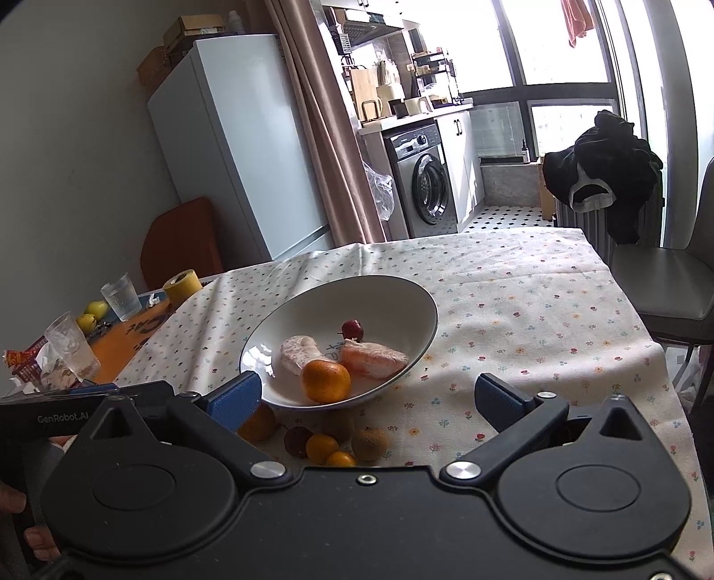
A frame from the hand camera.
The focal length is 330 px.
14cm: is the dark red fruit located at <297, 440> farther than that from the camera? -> yes
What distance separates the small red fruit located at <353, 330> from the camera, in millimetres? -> roughly 342mm
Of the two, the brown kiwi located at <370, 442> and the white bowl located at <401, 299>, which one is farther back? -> the white bowl
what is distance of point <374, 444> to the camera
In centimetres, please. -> roughly 22.1cm
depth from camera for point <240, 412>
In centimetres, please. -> roughly 11.1cm
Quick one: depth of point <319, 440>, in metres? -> roughly 0.232m
